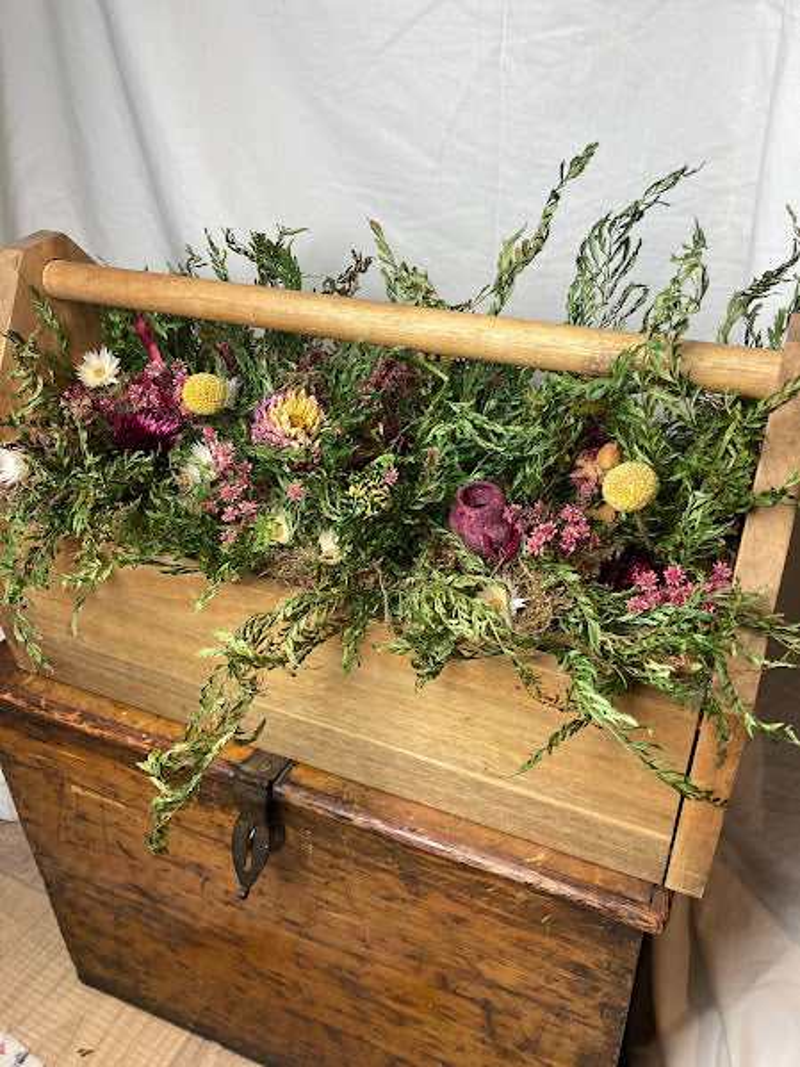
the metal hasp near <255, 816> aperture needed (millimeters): 32
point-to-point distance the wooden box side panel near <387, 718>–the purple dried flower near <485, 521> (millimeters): 173
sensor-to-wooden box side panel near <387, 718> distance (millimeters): 1107
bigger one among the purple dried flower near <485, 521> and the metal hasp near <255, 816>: metal hasp
